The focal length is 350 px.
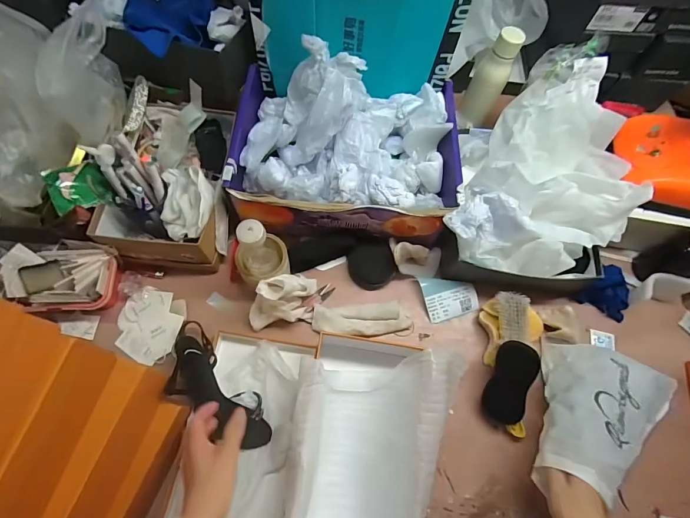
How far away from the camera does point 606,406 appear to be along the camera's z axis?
49.8cm

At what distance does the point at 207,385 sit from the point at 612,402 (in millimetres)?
597

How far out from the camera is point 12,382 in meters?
0.305

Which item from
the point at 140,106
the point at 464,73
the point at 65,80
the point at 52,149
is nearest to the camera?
the point at 65,80

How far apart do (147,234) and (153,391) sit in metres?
0.320

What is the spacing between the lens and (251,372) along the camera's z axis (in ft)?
1.913

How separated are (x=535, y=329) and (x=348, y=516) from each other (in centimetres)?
44.1

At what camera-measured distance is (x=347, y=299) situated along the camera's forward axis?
0.664m

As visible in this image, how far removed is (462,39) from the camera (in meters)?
0.804

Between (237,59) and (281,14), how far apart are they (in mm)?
119

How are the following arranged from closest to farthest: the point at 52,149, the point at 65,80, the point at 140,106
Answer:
the point at 65,80 < the point at 52,149 < the point at 140,106

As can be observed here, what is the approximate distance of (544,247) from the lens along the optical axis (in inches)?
22.84

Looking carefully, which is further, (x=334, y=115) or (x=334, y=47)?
(x=334, y=47)

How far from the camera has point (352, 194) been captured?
0.584 metres

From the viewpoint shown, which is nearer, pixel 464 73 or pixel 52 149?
pixel 52 149

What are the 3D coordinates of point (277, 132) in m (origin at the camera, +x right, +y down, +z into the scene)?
(-0.119, -0.224, 0.619)

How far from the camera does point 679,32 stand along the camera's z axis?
28.30 inches

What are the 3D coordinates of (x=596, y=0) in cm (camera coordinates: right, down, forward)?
(49.1, -50.3, 68.5)

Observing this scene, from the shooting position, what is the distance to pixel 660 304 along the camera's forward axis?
27.28 inches

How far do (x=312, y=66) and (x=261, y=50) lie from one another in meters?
0.120

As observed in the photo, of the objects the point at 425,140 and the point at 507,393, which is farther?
the point at 425,140

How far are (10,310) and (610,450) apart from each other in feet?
2.226

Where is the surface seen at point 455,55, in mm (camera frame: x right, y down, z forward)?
(258, -473, 818)
